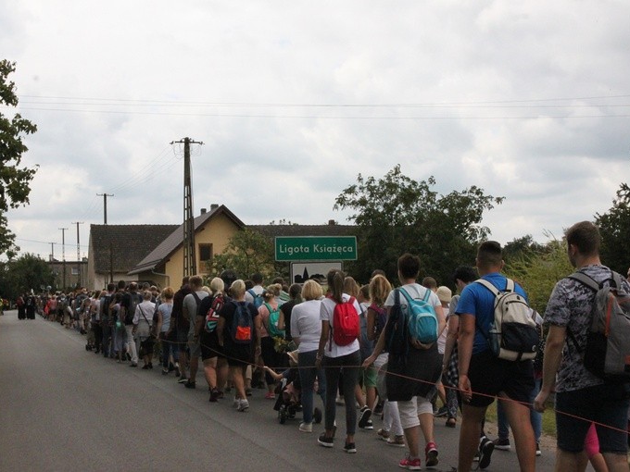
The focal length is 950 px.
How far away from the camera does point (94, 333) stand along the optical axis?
27.6 metres

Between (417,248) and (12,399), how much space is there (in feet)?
99.1

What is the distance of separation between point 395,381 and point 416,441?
1.97ft

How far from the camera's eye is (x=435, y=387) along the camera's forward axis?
8.95 m

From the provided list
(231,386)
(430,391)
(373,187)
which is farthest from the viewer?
(373,187)

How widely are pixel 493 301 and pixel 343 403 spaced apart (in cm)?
738

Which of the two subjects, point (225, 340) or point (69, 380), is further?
point (69, 380)

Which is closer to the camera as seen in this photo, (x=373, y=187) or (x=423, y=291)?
(x=423, y=291)

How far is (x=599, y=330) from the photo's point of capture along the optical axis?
18.9ft

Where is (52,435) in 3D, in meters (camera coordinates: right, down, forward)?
(-3.12, 2.37, 11.21)

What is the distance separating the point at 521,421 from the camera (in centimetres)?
716

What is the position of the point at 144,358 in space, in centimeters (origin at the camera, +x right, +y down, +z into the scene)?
(-382, 276, 2125)

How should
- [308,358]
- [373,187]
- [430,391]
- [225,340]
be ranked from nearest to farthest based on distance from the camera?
1. [430,391]
2. [308,358]
3. [225,340]
4. [373,187]

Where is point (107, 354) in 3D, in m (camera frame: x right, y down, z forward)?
(-5.55, 3.19, 25.35)

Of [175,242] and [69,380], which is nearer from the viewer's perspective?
[69,380]

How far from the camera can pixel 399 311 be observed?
878cm

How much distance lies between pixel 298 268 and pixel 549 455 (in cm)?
992

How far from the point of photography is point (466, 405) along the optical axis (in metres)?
7.34

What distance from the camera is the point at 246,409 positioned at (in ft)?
44.3

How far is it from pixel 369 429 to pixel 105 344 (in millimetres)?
15190

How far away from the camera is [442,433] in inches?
439

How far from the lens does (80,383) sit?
1770cm

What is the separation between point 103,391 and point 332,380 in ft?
23.4
